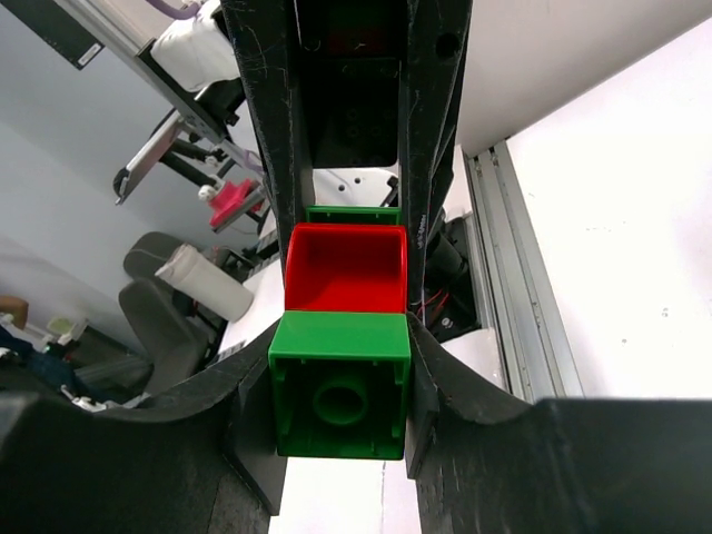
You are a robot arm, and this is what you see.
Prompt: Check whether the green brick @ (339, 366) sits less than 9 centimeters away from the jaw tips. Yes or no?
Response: yes

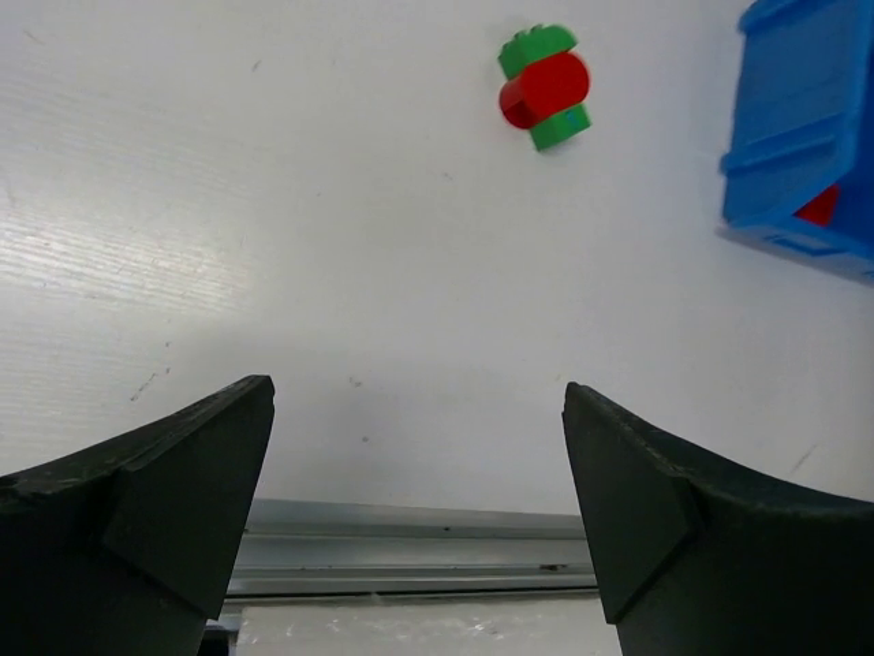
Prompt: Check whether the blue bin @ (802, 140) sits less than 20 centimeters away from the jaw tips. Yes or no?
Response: no

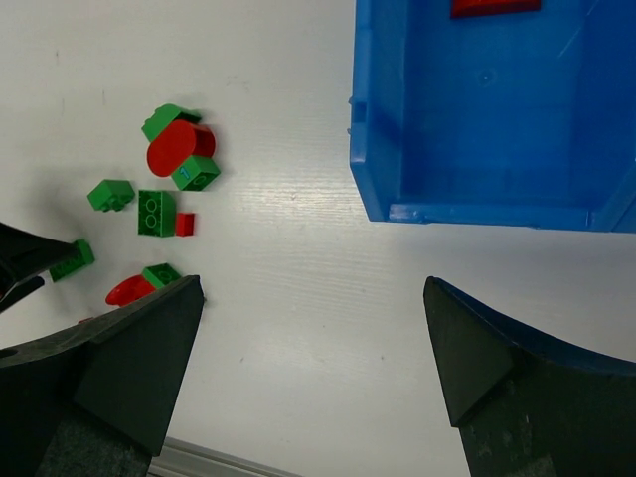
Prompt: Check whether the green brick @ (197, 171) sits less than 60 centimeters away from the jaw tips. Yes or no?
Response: yes

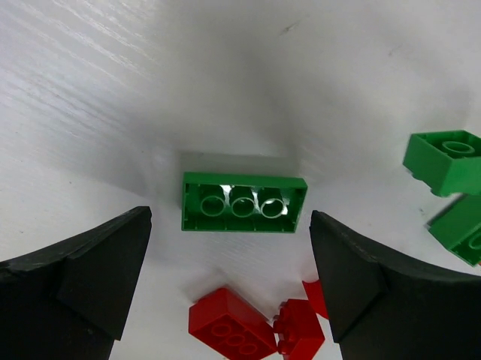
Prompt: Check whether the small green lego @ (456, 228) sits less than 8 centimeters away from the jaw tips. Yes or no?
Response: no

